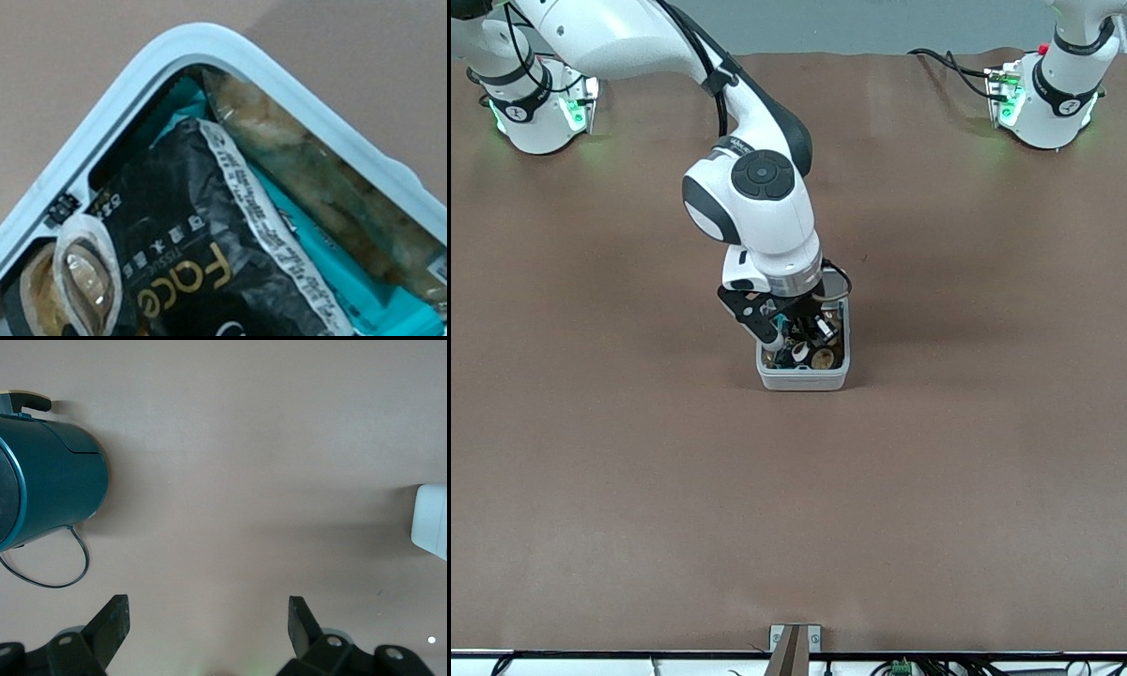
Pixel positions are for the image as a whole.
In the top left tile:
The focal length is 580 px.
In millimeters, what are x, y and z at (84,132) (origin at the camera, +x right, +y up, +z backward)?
(-39, 10, -160)

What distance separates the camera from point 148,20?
0.893 feet

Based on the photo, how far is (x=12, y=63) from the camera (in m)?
0.281

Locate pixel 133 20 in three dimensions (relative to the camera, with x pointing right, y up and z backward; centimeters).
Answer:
(-4.3, 7.1, -27.3)

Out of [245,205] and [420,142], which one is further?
[420,142]

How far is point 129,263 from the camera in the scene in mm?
171

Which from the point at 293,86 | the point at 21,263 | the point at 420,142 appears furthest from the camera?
the point at 420,142

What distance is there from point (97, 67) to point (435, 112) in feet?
0.511

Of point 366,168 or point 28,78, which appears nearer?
point 366,168

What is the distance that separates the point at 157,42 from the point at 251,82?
28mm

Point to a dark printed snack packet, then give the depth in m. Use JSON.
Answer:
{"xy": [217, 263], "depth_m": 0.165}

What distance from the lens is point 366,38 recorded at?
0.266m

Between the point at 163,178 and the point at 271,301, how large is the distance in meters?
0.045

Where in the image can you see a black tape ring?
(12, 326)

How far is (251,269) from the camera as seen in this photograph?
0.536 ft

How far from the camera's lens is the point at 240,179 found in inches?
6.68

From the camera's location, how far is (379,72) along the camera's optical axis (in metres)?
0.268

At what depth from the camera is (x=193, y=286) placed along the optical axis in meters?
0.166
